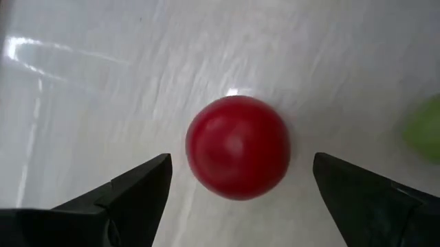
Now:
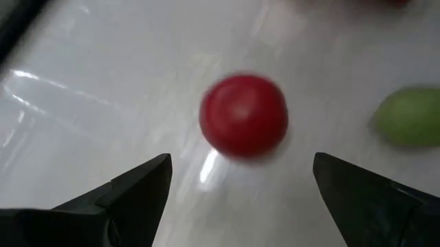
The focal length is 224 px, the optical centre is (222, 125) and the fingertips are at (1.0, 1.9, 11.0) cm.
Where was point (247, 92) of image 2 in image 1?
[237, 124]
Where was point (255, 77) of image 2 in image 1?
[246, 105]
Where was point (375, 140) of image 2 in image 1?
[399, 149]
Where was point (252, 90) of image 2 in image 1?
[243, 122]
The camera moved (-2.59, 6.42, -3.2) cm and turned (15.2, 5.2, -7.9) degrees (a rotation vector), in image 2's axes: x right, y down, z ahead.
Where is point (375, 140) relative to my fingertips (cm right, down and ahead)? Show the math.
In image 1: (399, 149)
Lens distortion: small
Without the rotation = (399, 149) rotated by (-15.2, -5.2, 7.9) degrees = (371, 232)
Shift in y = 232 − 140 = 92 px
Pixels from centre = 232 − 125 = 107 px
Depth = (focal length × move down − pixels from centre × move ahead) ÷ shift = (224 × 6.42 − 107 × (-3.2)) ÷ 92 = (1438.08 − (-342.4)) ÷ 92 = 1780.48 ÷ 92 = 19.4 cm
Right of the camera ≈ 13.5 cm
Down from the camera ≈ 1.3 cm
From the fingertips = (right, down, depth) − fingertips = (13.5, 1.3, 19.4) − (1.0, 1.9, 11.0) = (12.5, -0.6, 8.4) cm
Between the fingers? no
